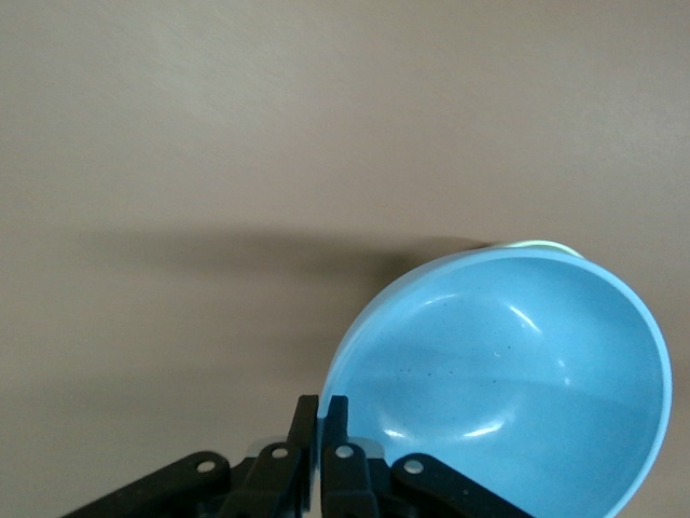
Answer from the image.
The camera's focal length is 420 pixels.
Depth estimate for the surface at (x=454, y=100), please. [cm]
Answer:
31.4 cm
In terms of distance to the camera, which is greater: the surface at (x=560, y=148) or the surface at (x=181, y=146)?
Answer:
The surface at (x=560, y=148)
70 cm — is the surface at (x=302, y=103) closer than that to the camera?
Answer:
Yes
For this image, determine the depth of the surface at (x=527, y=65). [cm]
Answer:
31.9 cm
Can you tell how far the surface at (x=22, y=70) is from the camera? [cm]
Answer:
25.4 cm
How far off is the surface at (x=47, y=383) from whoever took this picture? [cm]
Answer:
30.4 cm
